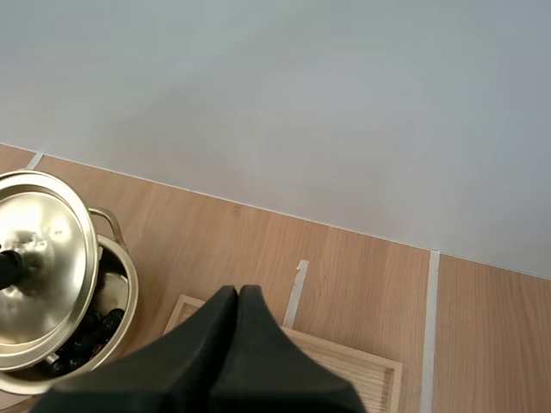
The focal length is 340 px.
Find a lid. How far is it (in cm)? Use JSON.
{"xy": [48, 240], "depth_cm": 29.7}
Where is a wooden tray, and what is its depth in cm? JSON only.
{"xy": [375, 376], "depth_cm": 36.2}
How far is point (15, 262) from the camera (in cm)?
28.3
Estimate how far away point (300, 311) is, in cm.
40.7
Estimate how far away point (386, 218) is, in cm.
40.6
